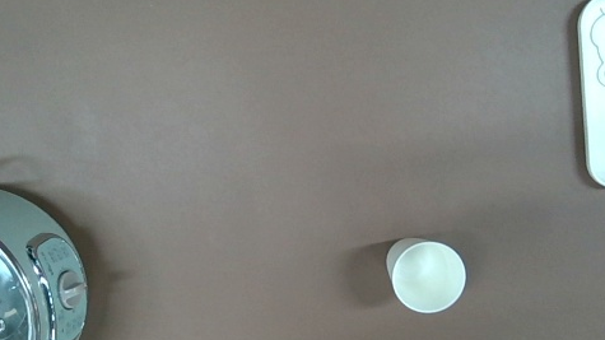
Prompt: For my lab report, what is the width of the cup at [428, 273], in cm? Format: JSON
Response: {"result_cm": 7.9}

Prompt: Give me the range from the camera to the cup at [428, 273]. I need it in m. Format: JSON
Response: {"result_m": 0.535}

